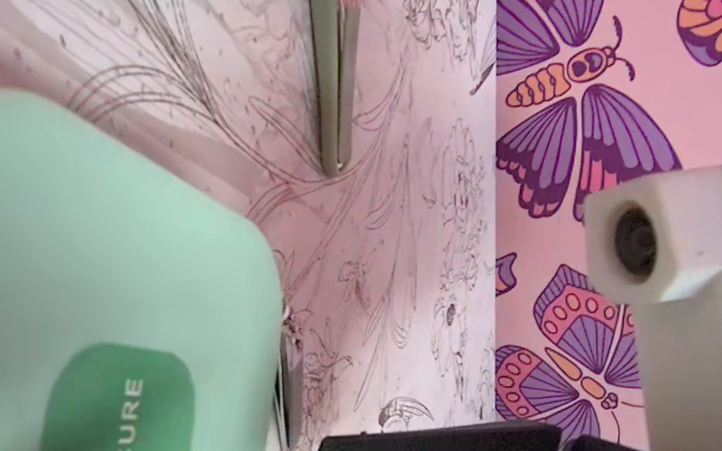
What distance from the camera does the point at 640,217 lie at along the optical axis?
7.56 inches

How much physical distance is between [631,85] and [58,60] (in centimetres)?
55.0

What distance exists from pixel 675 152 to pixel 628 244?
1.406 ft

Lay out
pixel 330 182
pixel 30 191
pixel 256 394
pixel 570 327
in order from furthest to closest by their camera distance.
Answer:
pixel 570 327 > pixel 330 182 > pixel 256 394 > pixel 30 191

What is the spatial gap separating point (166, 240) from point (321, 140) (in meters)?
0.135

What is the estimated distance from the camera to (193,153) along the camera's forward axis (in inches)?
6.44

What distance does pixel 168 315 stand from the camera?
0.112m

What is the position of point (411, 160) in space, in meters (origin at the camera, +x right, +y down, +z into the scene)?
(0.024, -0.032, 0.350)

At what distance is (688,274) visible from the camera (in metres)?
0.175

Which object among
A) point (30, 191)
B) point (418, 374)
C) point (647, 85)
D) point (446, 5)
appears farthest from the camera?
point (647, 85)

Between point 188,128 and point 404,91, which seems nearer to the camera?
point 188,128

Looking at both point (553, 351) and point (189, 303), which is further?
point (553, 351)

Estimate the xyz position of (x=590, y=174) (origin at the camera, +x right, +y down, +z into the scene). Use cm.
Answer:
(19.9, -3.9, 60.2)

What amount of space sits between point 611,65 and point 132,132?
52.8 centimetres

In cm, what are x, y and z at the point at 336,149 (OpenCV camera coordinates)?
(-1.2, -2.7, 24.0)

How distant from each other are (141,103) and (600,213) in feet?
0.465

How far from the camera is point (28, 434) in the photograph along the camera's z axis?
3.20 inches

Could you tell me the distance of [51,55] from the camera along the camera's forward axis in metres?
0.118

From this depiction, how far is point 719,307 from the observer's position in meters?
0.176

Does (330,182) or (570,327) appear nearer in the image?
(330,182)

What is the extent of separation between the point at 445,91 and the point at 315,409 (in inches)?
9.60

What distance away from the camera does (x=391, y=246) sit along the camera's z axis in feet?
1.057

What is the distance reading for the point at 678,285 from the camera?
0.585ft
